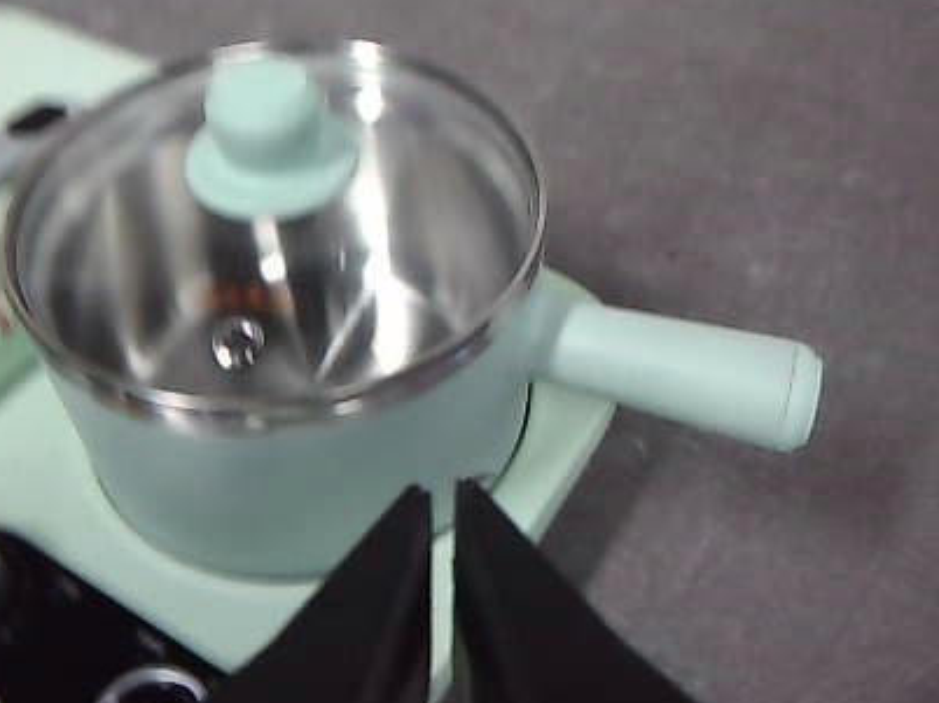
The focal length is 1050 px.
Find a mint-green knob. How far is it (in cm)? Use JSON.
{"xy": [269, 152], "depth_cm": 28.7}
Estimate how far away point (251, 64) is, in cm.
29.3
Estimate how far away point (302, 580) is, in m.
0.325
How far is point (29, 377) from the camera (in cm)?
38.1
